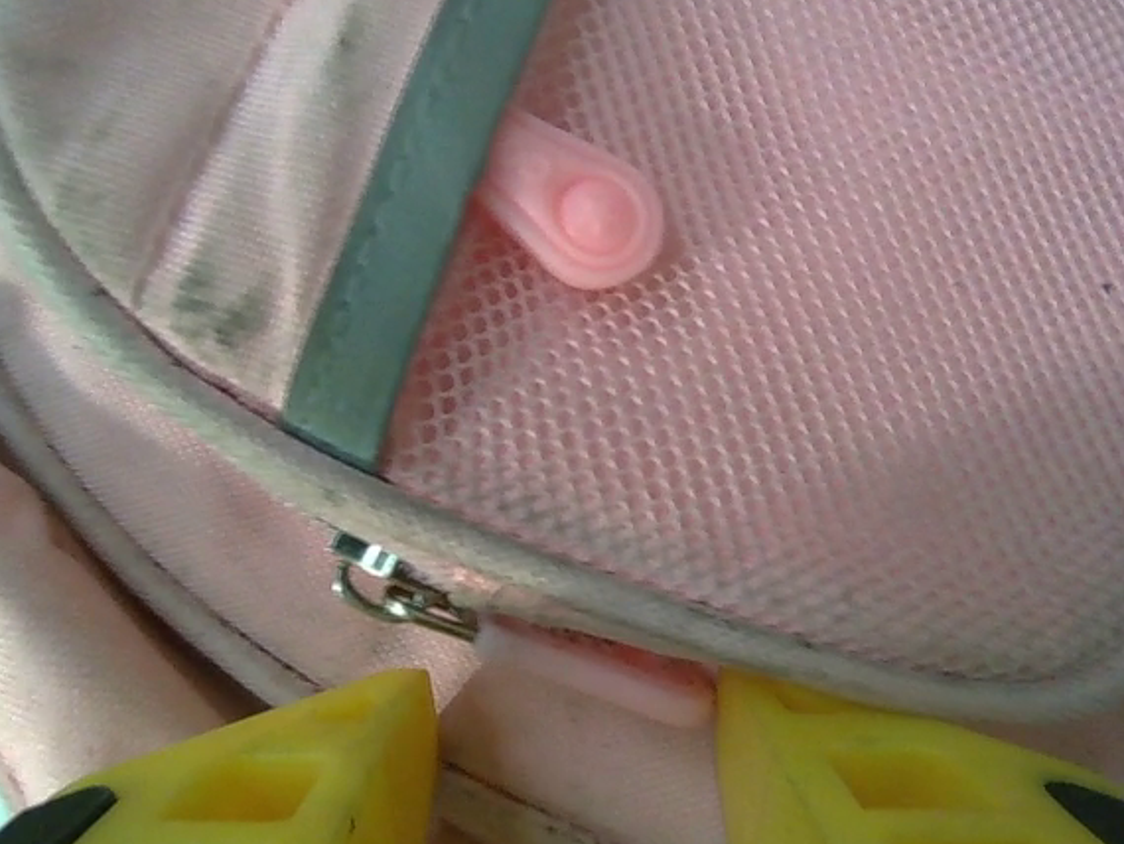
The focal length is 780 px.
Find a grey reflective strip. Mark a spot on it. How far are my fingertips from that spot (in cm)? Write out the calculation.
Where the fingertips would meet: pixel (568, 708), depth: about 9.3 cm
Grey reflective strip: pixel (361, 342), depth: about 7.9 cm
Ahead = object depth - fingertip depth = 7.9 - 9.3 = -1.4 cm
Right of the fingertips: about -2.1 cm
Down from the fingertips: about -4.2 cm
Total distance = sqrt(ahead^2 + right^2 + down^2) = sqrt((-1.4)^2 + (-2.1)^2 + (-4.2)^2) = 4.9 cm
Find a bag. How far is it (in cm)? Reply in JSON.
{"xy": [243, 210], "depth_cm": 8.9}
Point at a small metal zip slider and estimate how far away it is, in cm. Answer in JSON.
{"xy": [409, 600], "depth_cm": 8.9}
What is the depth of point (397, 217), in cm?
8.0
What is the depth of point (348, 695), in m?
0.08
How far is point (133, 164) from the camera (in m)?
0.09
